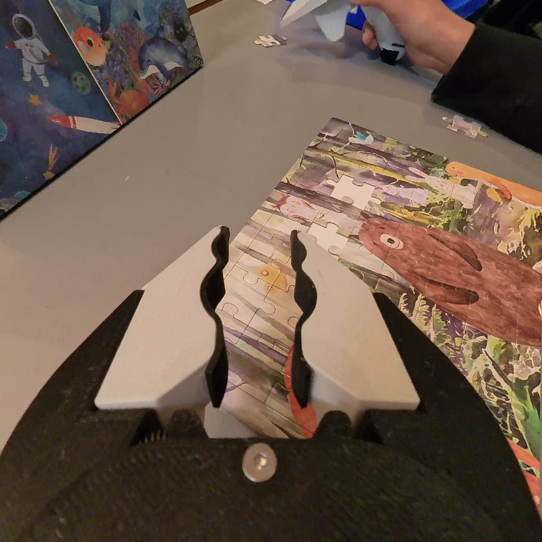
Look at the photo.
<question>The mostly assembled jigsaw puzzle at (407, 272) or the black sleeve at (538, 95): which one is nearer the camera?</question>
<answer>mostly assembled jigsaw puzzle</answer>
